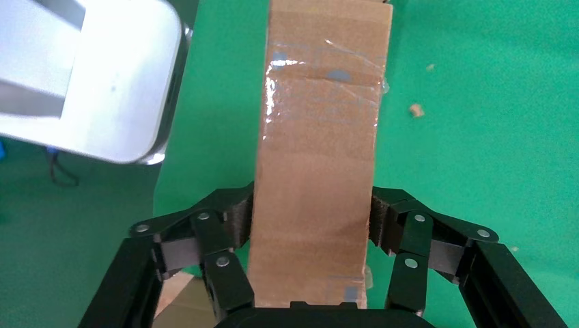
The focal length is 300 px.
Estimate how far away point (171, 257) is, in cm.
10.6
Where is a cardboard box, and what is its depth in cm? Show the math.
Pixel: (328, 34)
Opposite edges: (258, 149), (374, 158)
Size in the image = sqrt((374 - 258)^2 + (158 - 149)^2) = 116 px
Real size ≈ 5.0 cm
Distance = focal length * real size / size in the image = 300 * 5.0 / 116 = 12.9 cm
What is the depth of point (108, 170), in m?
1.20
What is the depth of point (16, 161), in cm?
122.7
